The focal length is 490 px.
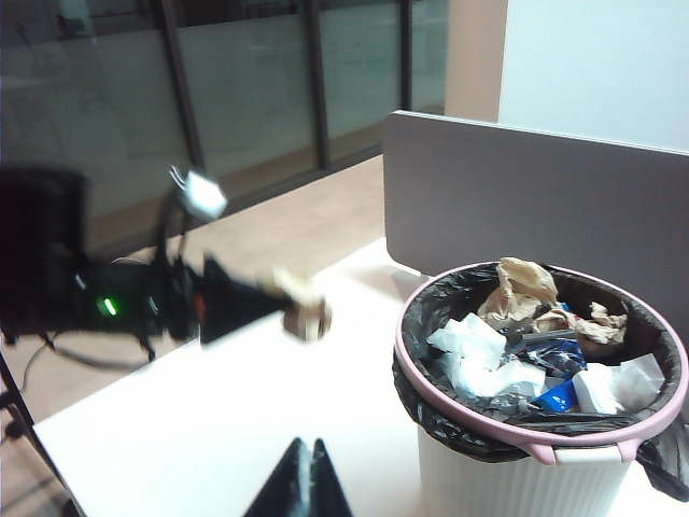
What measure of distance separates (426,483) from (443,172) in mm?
531

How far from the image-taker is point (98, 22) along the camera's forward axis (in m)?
2.48

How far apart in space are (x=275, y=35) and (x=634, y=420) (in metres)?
3.33

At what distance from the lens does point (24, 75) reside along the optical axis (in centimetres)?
231.6

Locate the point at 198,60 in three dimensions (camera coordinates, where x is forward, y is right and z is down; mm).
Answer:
(2891, -893, -1152)

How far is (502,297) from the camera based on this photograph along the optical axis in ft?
1.68

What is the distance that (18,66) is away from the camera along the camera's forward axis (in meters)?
2.29

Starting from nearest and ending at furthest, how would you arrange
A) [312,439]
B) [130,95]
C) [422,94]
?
1. [312,439]
2. [130,95]
3. [422,94]

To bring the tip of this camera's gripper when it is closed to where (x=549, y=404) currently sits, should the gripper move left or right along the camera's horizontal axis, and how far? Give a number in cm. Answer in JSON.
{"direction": "right", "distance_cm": 16.8}

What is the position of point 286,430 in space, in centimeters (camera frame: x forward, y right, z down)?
(70.1, -9.1, 24.8)

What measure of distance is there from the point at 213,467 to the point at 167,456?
7.3cm

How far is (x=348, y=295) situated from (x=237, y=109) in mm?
2504

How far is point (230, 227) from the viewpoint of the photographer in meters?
3.14

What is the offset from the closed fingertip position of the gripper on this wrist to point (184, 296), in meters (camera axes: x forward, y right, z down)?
(0.242, -0.105, -0.010)

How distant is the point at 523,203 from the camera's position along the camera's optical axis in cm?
78.3

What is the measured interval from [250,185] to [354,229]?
88.5 centimetres

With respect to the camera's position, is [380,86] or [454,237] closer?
[454,237]

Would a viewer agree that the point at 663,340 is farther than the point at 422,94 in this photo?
No

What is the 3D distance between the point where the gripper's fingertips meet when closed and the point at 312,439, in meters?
0.63

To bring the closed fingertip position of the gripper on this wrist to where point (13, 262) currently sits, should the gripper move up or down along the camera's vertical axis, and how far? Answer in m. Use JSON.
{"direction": "up", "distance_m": 0.034}

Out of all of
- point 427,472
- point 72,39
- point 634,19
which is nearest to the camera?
point 427,472

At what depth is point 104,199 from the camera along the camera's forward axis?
2.73 meters

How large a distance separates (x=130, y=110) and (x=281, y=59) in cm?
108.2

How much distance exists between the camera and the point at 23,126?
2.37 metres

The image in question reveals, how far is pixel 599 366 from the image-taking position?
16.63 inches

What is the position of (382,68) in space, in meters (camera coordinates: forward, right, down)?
(3.988, 0.260, -1.531)

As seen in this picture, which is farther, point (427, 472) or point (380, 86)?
point (380, 86)
